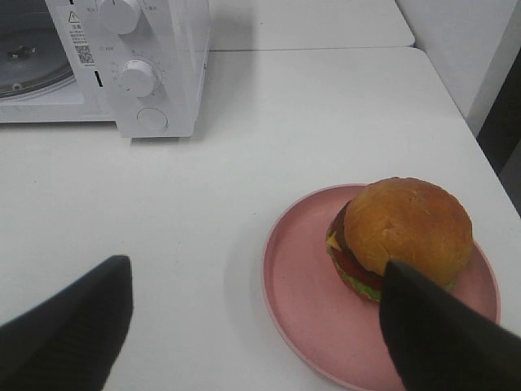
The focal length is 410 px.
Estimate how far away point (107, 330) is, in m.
0.10
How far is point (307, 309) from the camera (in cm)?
35.6
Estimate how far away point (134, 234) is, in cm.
42.9
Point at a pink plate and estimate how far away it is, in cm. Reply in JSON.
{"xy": [305, 302], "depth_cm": 36.0}
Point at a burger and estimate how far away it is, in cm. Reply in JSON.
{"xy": [400, 236], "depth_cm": 31.7}
